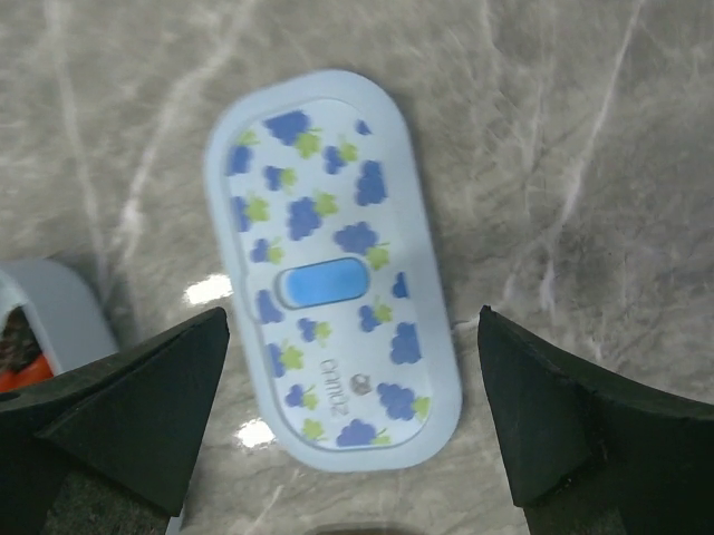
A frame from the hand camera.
I need to know which is nearer the camera, the spot at [457, 58] or the spot at [160, 236]. Tell me briefly. the spot at [457, 58]
How far is the spot at [335, 466] from me, looking through this camera? In centimeters, please. Tell me briefly. The spot at [335, 466] sits about 21.7 centimeters away.
Distance of the spot at [276, 489] from the lens? In centimeters, please. Tell me briefly. It's 23.9 centimeters away.
What distance separates the spot at [90, 428] from the camera? In centimeters, please. Tell me briefly. I'd say 7.7 centimeters.
Say how far the spot at [276, 489] is from the spot at [335, 466]. In centimeters, please. Tell me briefly. Looks like 4.6 centimeters.
Let me know the depth of the spot at [433, 224]. In centimeters, please. Tell me briefly. Somewhere near 19.9 centimeters.
How far is the spot at [684, 129] from where the picture was taken? In centimeters, please. Tell me briefly. The depth is 17.0 centimeters.
If you stretched a string from the spot at [90, 428] straight to the spot at [433, 224], how long would it be? In centimeters, please. Tell me briefly. roughly 15.3 centimeters
